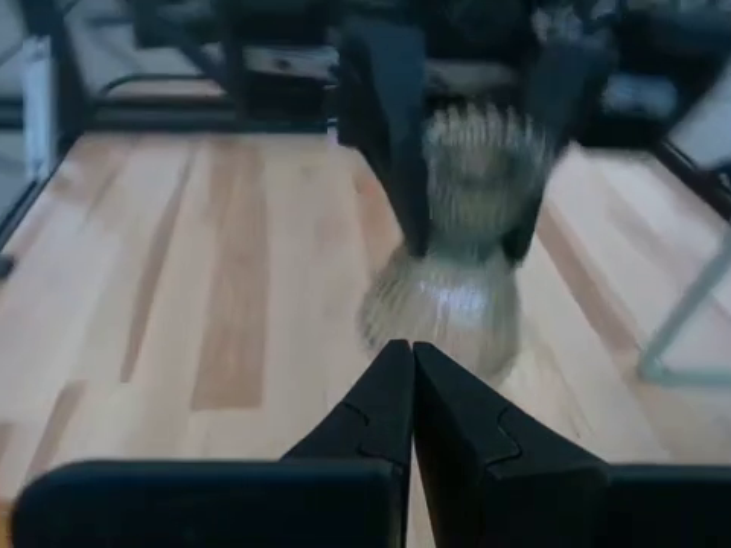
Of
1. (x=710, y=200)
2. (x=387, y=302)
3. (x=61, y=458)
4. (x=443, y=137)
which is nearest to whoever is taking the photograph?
(x=443, y=137)

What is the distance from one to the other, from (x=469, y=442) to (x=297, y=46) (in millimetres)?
161

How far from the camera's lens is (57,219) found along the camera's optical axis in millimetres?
467

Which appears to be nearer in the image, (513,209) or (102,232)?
(513,209)

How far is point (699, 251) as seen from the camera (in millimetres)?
493

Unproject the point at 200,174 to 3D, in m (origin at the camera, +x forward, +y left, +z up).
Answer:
(0.544, 0.180, 0.109)

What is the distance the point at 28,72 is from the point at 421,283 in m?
0.558

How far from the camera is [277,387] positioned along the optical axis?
34.1 centimetres

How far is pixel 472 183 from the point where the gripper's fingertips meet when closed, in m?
0.065

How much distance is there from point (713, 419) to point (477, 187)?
1.022 ft

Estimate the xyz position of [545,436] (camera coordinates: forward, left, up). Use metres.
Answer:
(0.064, -0.023, -0.021)

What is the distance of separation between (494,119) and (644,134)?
0.087 m

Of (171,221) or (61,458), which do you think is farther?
(171,221)

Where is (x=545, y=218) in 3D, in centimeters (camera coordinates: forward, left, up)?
(52.1, -18.9, 5.8)

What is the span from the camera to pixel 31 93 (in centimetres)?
52.2

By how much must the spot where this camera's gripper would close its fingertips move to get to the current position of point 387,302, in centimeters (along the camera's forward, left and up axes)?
(6.9, 0.3, 0.9)

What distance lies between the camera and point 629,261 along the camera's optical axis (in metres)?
0.475

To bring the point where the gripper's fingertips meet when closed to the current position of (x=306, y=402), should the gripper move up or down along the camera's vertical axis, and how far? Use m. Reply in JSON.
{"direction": "down", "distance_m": 0.067}

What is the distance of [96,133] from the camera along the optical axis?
23.76 inches

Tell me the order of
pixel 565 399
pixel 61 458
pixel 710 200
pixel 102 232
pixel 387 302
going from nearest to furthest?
pixel 387 302
pixel 61 458
pixel 565 399
pixel 102 232
pixel 710 200

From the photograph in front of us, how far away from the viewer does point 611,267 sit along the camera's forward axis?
467mm

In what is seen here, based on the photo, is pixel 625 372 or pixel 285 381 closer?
pixel 285 381

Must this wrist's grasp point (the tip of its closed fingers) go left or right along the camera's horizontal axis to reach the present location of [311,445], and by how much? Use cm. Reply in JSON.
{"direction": "left", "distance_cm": 1.7}

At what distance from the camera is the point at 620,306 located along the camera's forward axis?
42.5 centimetres

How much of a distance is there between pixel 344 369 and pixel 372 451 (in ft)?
0.980

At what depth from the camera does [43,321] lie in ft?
1.217

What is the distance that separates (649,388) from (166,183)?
0.484m
